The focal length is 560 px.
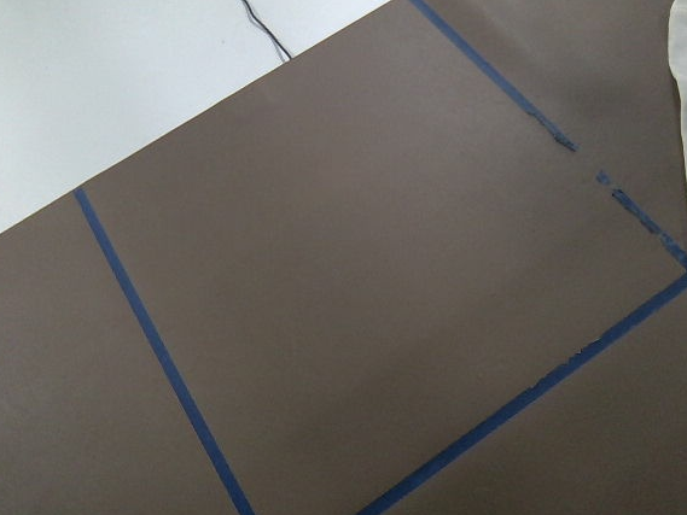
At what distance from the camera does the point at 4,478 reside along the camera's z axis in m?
0.454

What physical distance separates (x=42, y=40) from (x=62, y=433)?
596mm

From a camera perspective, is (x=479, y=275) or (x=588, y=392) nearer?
(x=588, y=392)

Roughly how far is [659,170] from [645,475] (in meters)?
0.261

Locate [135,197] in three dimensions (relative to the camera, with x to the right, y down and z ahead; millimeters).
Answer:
(-205, -60, 552)

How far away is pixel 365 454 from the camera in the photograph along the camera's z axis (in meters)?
0.432

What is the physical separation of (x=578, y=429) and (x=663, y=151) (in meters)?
0.264

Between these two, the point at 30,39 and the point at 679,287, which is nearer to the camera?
the point at 679,287

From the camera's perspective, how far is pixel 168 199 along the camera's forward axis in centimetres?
54.6

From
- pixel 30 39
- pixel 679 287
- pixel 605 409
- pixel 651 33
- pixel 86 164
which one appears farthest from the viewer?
pixel 30 39

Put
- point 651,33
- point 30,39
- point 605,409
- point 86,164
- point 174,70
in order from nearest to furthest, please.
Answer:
1. point 605,409
2. point 651,33
3. point 86,164
4. point 174,70
5. point 30,39

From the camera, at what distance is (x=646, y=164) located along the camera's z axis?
50.5 cm

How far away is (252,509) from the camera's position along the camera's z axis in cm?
42.4

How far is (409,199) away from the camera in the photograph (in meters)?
0.517

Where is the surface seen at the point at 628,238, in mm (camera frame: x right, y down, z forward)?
(240, -16, 479)

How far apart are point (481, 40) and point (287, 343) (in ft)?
1.196

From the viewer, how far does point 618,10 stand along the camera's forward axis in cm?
57.7

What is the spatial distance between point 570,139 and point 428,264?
0.181 meters

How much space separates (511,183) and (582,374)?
177 millimetres

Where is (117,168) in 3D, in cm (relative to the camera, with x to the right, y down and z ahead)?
(-23.0, -9.1, 56.9)

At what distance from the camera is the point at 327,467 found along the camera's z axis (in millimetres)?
431

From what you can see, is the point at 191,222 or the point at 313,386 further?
the point at 191,222

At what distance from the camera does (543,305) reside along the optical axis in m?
0.464
